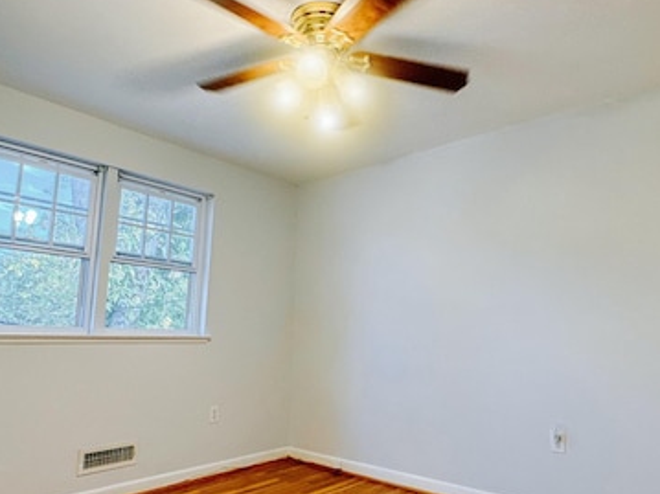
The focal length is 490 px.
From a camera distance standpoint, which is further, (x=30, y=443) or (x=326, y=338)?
(x=326, y=338)

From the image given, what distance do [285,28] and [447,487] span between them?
2.90 m

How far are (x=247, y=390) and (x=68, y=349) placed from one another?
1428mm

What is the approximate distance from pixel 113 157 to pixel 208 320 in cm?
135

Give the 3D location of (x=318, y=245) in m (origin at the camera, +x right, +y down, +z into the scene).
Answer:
(-0.09, -0.01, 4.34)

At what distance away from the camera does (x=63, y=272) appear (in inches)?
124

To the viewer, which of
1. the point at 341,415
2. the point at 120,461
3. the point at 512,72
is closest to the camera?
the point at 512,72

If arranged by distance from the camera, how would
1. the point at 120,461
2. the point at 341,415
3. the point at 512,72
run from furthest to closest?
the point at 341,415, the point at 120,461, the point at 512,72

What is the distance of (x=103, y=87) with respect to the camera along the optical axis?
2.88 m

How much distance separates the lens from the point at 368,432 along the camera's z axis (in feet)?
12.1

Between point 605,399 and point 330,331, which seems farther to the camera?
point 330,331

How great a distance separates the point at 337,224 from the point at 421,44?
2.07 m

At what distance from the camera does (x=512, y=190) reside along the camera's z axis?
321 centimetres

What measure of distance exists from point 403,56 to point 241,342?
255cm

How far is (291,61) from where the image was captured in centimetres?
208

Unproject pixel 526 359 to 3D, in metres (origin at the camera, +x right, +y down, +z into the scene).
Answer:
(1.22, 0.70, 2.96)

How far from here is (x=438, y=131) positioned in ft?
11.0

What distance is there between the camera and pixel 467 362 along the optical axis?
10.5ft

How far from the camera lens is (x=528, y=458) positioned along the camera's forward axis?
2854mm

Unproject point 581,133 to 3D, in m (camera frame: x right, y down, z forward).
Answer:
(1.54, -0.69, 2.95)

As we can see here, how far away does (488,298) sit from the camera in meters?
3.20

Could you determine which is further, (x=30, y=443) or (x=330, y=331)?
(x=330, y=331)

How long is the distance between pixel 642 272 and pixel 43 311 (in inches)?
138
